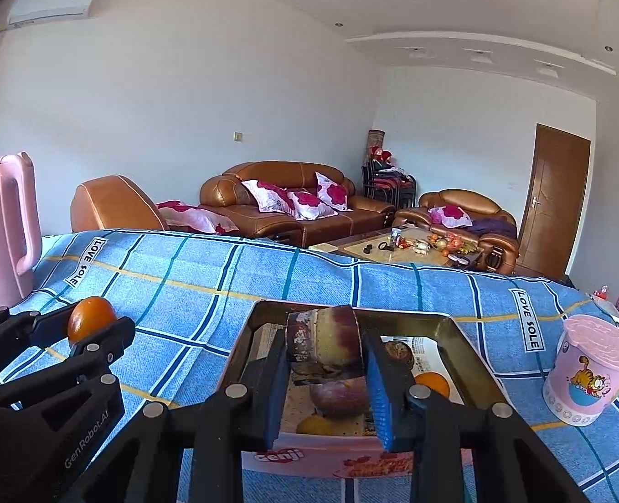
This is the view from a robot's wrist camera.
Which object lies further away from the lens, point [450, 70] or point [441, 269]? point [450, 70]
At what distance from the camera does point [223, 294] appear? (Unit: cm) 30.9 centimetres
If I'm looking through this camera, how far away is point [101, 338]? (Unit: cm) 10.9 centimetres
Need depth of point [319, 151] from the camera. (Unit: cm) 344.6 centimetres
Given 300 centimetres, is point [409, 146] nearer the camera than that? no
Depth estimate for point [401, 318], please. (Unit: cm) 26.5 centimetres
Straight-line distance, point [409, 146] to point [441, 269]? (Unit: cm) 415.4 centimetres
